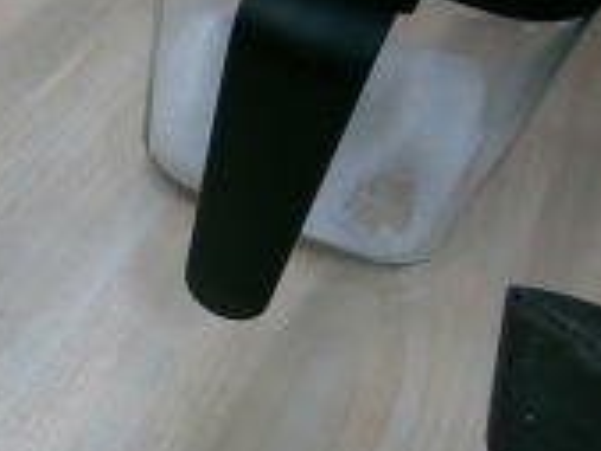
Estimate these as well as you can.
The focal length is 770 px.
Input: how far away is the spot at pixel x=531, y=168 from the camera in this shot
Round it.
Output: roughly 20 centimetres
Input: Checking: how far is the spot at pixel x=19, y=214 from the spot at pixel x=421, y=385? Round it.
Output: roughly 9 centimetres
Input: Is the spot at pixel x=26, y=143 more remote from the camera than the spot at pixel x=179, y=342? Reply YES or NO.
Output: YES
Input: Estimate the camera's range to the spot at pixel x=19, y=403. Round it.
Output: roughly 13 centimetres
